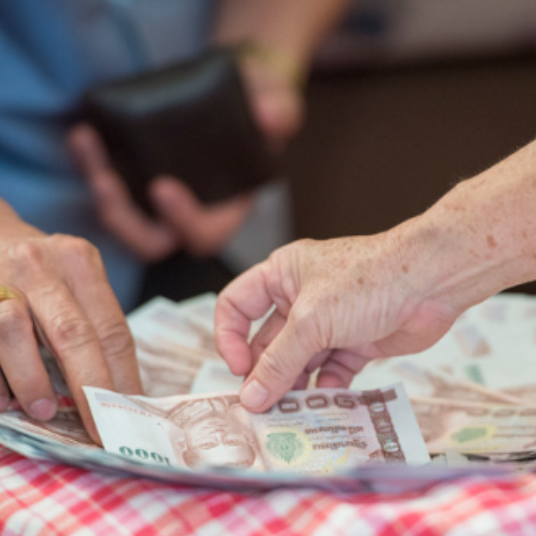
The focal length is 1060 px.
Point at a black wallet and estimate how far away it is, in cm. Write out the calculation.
Pixel: (183, 128)
Edge pixels: (84, 105), (273, 154)
Size in the image = √((273 − 84)² + (154 − 105)²) = 195 px
Physical size ≈ 12.3 cm
Depth = focal length × physical size / size in the image = 1060 × 12.3 / 195 = 66.9 cm
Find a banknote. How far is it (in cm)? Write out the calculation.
Pixel: (262, 433)
Edge pixels: (98, 427), (419, 433)
Size in the image = √((419 − 98)² + (433 − 427)²) = 321 px
Physical size ≈ 14.4 cm
Depth = focal length × physical size / size in the image = 1060 × 14.4 / 321 = 47.6 cm
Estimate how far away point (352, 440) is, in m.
0.482
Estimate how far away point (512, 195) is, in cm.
44.4
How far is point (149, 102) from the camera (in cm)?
64.4
